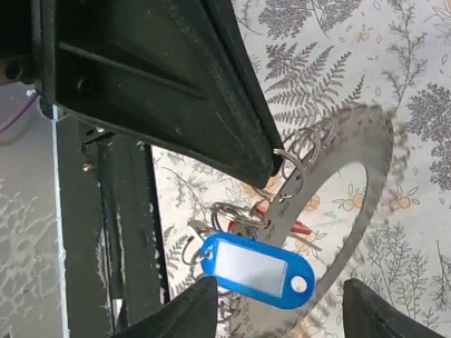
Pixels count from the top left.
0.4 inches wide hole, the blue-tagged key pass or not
no

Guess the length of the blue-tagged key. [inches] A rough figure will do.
~2 inches

